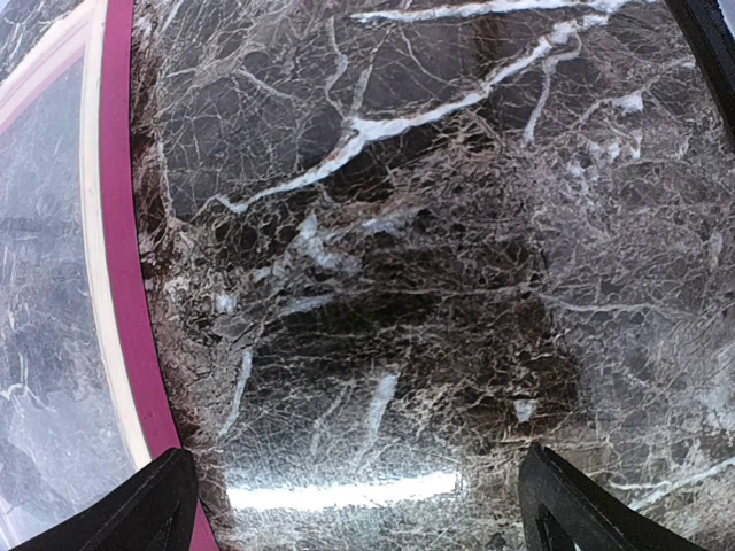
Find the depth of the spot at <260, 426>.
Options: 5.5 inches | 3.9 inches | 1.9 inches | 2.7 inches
5.5 inches
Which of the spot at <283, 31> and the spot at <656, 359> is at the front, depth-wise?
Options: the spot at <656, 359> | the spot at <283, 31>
the spot at <656, 359>
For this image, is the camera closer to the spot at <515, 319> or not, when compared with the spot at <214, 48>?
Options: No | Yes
Yes
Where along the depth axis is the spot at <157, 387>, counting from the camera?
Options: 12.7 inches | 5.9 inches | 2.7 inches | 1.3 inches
5.9 inches
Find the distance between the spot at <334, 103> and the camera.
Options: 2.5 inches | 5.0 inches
5.0 inches
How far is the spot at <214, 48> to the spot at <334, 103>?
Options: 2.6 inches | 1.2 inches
2.6 inches
